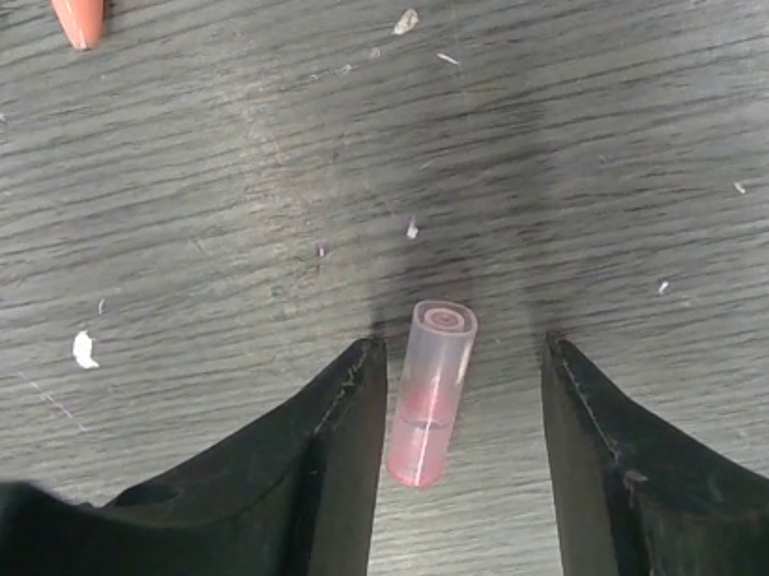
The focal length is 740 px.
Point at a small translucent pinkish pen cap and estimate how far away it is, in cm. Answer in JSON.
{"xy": [435, 360], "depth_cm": 14.3}
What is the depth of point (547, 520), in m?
0.168
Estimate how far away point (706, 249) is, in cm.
13.8
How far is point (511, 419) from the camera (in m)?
0.157
